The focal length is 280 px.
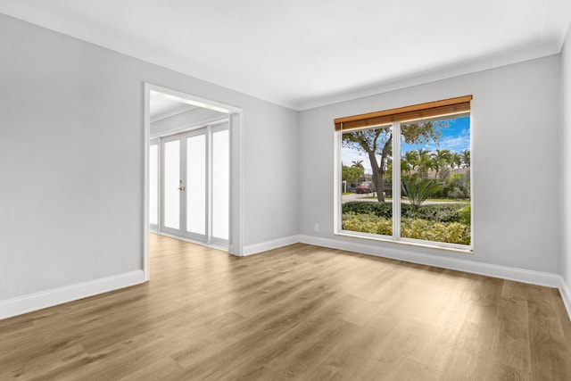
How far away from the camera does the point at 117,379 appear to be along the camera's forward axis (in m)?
1.53

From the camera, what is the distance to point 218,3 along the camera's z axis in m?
2.28

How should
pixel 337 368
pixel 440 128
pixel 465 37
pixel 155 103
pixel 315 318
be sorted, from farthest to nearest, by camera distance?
pixel 155 103 → pixel 440 128 → pixel 465 37 → pixel 315 318 → pixel 337 368

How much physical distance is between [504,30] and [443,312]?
2657 mm

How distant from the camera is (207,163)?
200 inches

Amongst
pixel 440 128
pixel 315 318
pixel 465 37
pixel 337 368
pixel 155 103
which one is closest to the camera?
pixel 337 368

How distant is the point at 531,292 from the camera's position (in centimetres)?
279

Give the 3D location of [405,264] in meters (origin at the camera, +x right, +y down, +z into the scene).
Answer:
(1.60, 0.99, 3.76)

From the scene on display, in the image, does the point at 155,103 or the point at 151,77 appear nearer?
the point at 151,77

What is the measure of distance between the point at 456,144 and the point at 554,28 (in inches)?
55.9

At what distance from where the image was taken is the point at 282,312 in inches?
92.8

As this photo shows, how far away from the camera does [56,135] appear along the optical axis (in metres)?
2.51

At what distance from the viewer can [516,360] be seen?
5.60ft

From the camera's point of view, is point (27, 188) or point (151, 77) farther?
point (151, 77)

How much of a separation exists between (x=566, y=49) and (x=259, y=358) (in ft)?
11.9

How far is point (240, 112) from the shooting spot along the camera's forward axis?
416 centimetres

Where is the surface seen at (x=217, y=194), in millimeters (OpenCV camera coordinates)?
(-1210, 63, 5000)

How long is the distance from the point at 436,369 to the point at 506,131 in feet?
9.25

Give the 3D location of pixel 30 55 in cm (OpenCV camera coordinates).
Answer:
(-216, -114, 239)

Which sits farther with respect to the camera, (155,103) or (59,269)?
(155,103)

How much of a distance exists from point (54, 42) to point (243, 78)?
6.67ft

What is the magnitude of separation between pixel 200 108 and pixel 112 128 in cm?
224

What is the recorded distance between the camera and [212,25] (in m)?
2.60
